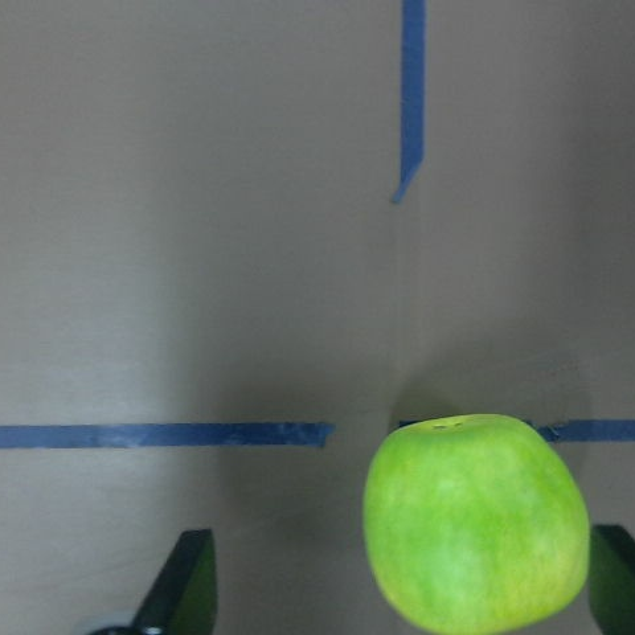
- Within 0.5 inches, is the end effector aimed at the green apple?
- No
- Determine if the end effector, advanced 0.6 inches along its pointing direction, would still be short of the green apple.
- Yes
